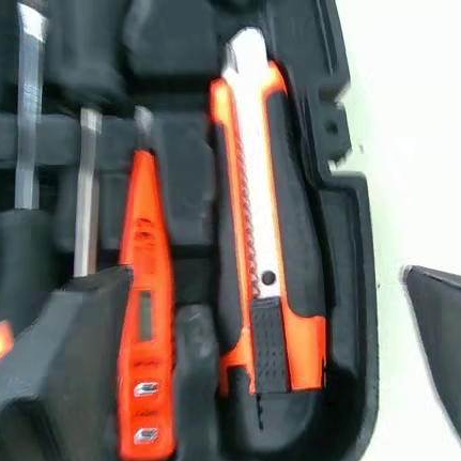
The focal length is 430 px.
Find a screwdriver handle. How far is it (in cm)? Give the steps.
Position in the image: (88, 26)
Edges: (58, 52), (117, 52)
Apparent size = 117 − 58 = 59 px
Physical size ≈ 2.4 cm
Distance from the camera = focal length × physical size ÷ apparent size = 430 × 2.4 ÷ 59 = 17.5 cm
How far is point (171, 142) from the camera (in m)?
0.16
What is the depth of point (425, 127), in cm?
19.1
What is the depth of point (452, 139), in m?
0.19
